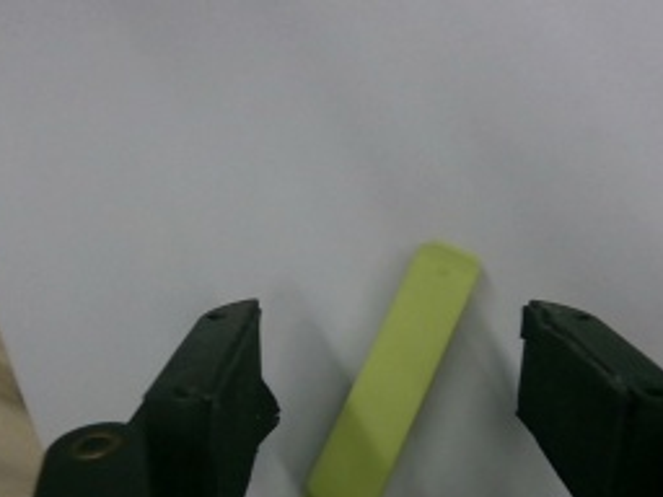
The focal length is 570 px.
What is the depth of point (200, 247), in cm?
12.8
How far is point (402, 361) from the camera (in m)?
0.112
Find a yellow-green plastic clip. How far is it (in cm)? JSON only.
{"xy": [384, 412], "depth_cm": 11.0}
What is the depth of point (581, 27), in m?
0.130
